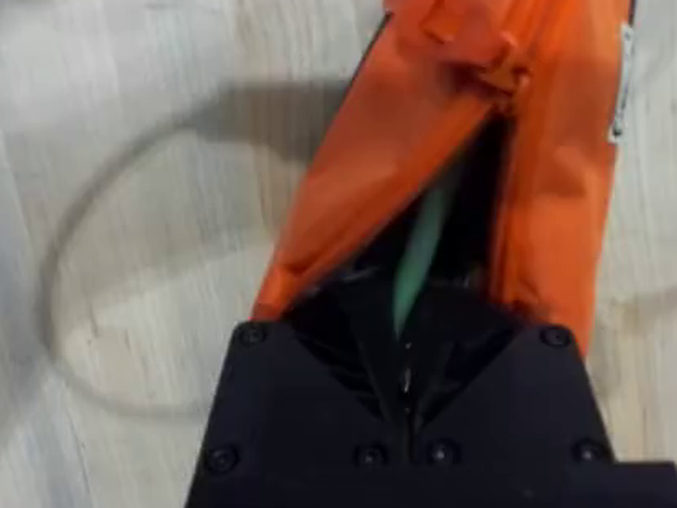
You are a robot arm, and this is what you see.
the spot at pixel (36, 448) depth ... 0.274 m
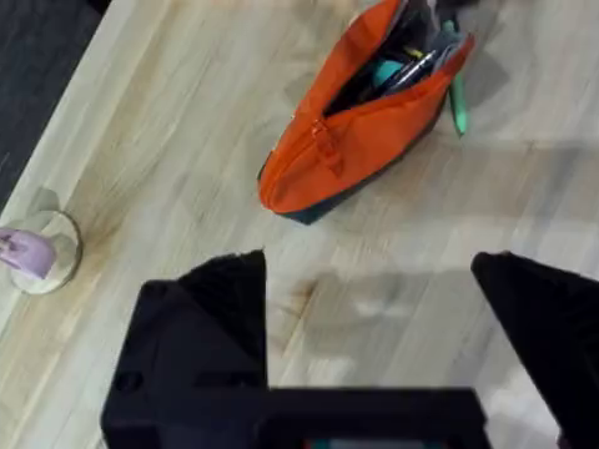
the spot at pixel (512, 200) depth ... 0.419 m
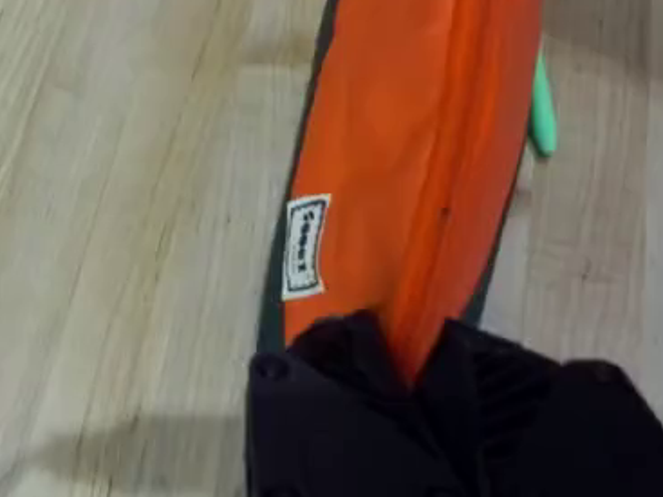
the spot at pixel (640, 129) depth ... 0.309 m
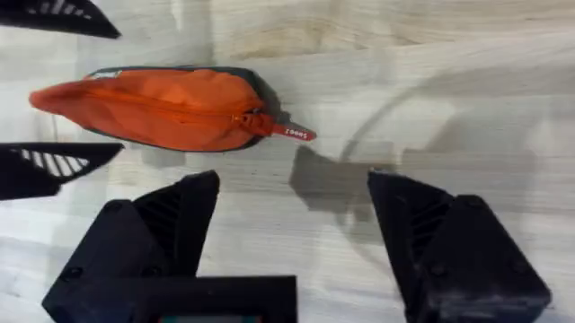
the spot at pixel (322, 150) depth ... 0.309 m
